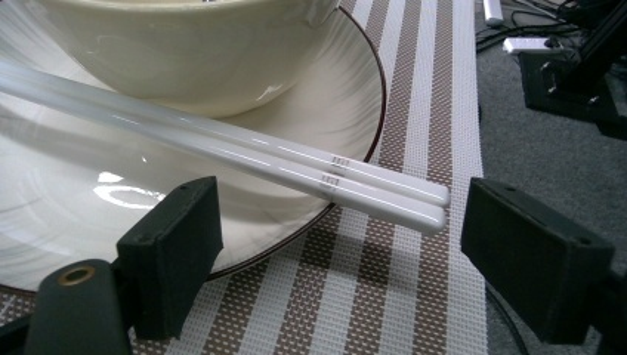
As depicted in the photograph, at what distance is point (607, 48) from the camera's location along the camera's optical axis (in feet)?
3.065

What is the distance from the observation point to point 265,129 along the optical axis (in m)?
0.147

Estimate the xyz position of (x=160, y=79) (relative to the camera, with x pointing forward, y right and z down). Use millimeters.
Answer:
(100, -48, -31)

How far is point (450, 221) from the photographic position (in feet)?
0.443

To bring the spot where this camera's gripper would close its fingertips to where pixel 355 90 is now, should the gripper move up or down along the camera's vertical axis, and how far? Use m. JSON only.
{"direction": "up", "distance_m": 0.045}

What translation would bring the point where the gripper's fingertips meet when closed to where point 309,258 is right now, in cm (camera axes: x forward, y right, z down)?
(1.1, -1.0, 2.4)

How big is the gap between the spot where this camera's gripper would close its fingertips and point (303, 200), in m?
0.015

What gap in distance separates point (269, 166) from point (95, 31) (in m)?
0.059

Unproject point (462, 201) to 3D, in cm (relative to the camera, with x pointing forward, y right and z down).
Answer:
(14.0, 6.5, 1.1)

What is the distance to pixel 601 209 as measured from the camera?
83.1 cm

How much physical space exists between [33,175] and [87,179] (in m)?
0.020

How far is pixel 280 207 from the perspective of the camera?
122 millimetres

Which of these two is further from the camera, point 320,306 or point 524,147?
point 524,147

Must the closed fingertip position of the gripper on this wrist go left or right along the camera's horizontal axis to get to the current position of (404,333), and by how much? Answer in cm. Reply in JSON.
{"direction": "right", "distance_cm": 2.3}

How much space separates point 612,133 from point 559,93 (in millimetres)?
190

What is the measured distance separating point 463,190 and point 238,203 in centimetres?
9.8

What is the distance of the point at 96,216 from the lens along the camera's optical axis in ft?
0.390

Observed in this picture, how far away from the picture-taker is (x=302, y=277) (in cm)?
11.9

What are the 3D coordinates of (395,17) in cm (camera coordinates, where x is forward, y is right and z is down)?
(21.7, 5.6, -10.8)

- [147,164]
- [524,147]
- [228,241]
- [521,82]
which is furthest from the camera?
[521,82]

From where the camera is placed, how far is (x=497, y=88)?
105.9 cm

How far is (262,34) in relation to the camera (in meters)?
0.092

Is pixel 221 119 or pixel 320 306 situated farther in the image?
pixel 221 119

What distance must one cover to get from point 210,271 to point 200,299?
0.127 feet

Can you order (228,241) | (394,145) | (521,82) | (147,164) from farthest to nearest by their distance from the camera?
(521,82), (394,145), (147,164), (228,241)

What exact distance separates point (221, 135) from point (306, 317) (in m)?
0.070
